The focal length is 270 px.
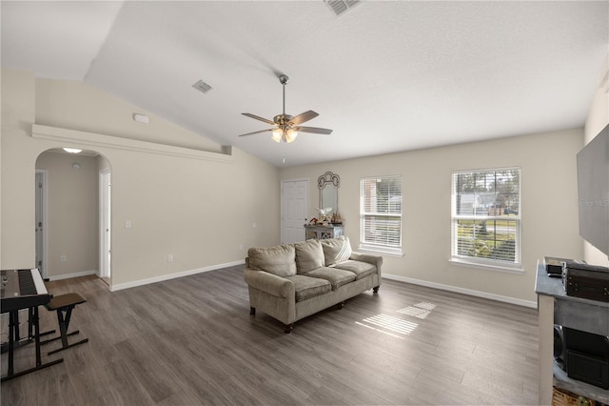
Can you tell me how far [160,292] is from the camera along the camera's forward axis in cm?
454

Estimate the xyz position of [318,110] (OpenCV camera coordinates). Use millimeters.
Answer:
(210, -1412, 4059)

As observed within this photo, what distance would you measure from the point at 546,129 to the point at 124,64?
6.04 meters

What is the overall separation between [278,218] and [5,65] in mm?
5688

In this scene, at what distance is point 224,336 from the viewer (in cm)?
302

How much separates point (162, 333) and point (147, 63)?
357cm

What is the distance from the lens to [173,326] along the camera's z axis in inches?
129

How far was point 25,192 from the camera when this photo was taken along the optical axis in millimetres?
3816

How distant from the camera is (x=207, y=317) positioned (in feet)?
11.5

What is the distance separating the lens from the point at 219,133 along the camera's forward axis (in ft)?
18.8

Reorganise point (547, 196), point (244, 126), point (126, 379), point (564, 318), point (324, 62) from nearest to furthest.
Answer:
point (564, 318)
point (126, 379)
point (324, 62)
point (547, 196)
point (244, 126)

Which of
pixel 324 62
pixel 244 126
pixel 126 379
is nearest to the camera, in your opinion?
pixel 126 379

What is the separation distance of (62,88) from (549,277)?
22.2 feet

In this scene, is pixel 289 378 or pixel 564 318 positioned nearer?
pixel 564 318

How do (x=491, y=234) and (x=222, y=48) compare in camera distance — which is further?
(x=491, y=234)

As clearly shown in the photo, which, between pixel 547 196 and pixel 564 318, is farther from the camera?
pixel 547 196

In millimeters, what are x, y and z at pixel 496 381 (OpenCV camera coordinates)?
(1614, 1502, 2246)

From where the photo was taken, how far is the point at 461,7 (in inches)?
82.7

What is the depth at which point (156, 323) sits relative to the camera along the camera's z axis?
3.36m

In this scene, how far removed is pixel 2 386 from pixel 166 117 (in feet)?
14.9

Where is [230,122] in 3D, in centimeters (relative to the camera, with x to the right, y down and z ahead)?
(-140, -153, 507)

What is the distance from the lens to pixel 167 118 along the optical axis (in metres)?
5.42

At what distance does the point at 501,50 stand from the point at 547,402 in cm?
277
